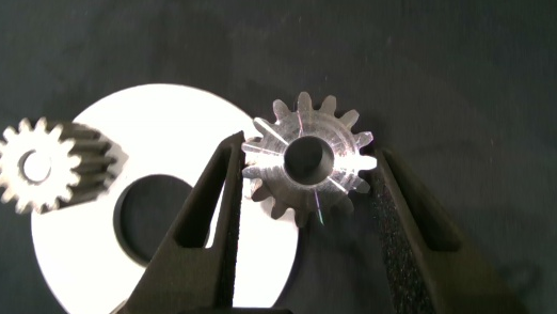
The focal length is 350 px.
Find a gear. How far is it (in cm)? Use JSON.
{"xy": [51, 162], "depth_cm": 14.6}
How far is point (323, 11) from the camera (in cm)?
17.7
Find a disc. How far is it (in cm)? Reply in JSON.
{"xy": [164, 123], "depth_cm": 17.1}
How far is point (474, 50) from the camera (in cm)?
17.4
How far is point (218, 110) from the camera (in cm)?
17.1
